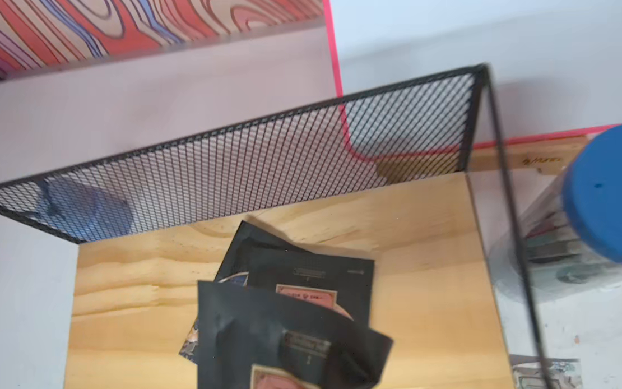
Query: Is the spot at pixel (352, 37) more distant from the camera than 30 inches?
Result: Nope
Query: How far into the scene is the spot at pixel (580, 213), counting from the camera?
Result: 7.1 inches
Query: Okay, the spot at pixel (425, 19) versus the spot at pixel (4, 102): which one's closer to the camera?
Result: The spot at pixel (425, 19)
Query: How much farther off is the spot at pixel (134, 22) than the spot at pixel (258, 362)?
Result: 19.0 inches
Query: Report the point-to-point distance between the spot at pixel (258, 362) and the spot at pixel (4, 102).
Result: 29.4 inches
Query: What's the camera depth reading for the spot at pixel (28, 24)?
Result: 22.9 inches
